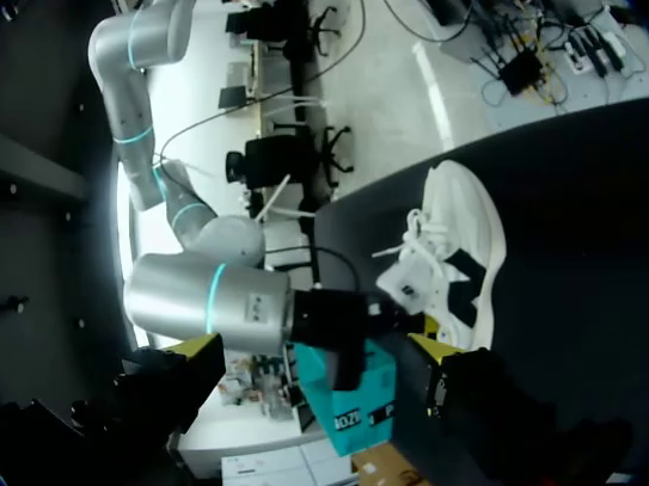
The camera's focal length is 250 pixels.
How far away from the viewer does point 263,91 sit, in centimeters? Leave out the unit. 315.5
distance camera point 423,69
[centimeters] Leave out the unit. 115.0
Can you tell how far point 215,266 is from the camera, in centimeters? Leave out the unit. 25.1
When you look at this photo, can you tell me which of the two, point 461,168 or point 490,71, is positioned farther away from the camera that took it? point 490,71
Give me the range from the camera to point 378,137. [centimeters] Leave out the unit. 176.6
In the actual world, point 378,137 is how far from point 111,198, in centimeters? Leave out the unit. 285.3
What's the camera's distance to point 111,198, in centimeters? Leave out the unit. 208.5
